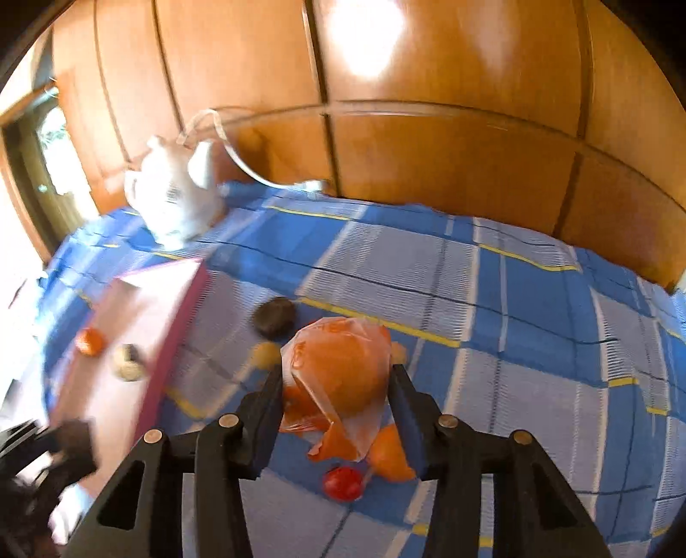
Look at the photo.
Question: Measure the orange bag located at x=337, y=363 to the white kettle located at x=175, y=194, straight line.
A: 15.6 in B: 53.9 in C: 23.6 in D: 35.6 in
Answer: A: 15.6 in

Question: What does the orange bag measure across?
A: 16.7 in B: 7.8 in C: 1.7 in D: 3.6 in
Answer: C: 1.7 in

